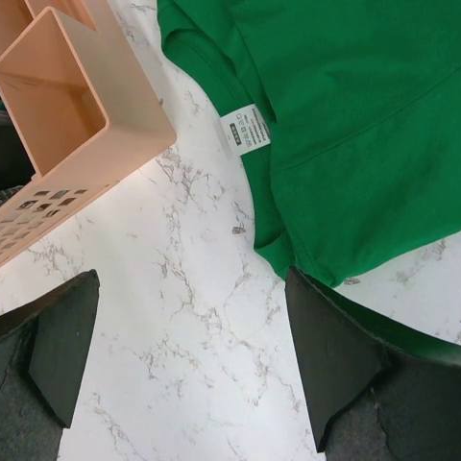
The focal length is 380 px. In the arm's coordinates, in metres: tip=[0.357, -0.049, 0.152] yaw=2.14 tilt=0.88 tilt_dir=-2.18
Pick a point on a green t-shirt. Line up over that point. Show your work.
Green t-shirt: pixel (374, 93)
Going straight down, the gripper lands at: (268, 244)
Gap right in the picture ~ 0.064 m
Gap up in the picture ~ 0.094 m
Picture right, in the arm's axes = (cos(yaw), sin(yaw)) = (cos(2.14), sin(2.14)) = (-0.539, 0.842)
Picture up, in the arm's axes = (-sin(yaw), cos(yaw)) = (-0.842, -0.539)
Move = gap right * picture right + gap up * picture up = 0.064 * (-0.539, 0.842) + 0.094 * (-0.842, -0.539) = (-0.114, 0.003) m
Target = tip + move = (0.357, -0.049) + (-0.114, 0.003) = (0.243, -0.046) m
Length of the move = sqrt((-0.114)**2 + 0.003**2) = 0.114 m
Lined up before the move (within 0.02 m)? 0.114 >= 0.02, so no
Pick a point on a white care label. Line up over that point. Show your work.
White care label: pixel (245, 129)
Going straight down, the gripper lands at: (268, 244)
Gap right in the picture ~ -0.018 m
Gap up in the picture ~ 0.080 m
Picture right, in the arm's axes = (cos(yaw), sin(yaw)) = (cos(2.14), sin(2.14)) = (-0.539, 0.842)
Picture up, in the arm's axes = (-sin(yaw), cos(yaw)) = (-0.842, -0.539)
Move = gap right * picture right + gap up * picture up = -0.018 * (-0.539, 0.842) + 0.080 * (-0.842, -0.539) = (-0.058, -0.058) m
Target = tip + move = (0.357, -0.049) + (-0.058, -0.058) = (0.299, -0.107) m
Length of the move = sqrt((-0.058)**2 + (-0.058)**2) = 0.082 m
Lined up before the move (within 0.02 m)? 0.082 >= 0.02, so no
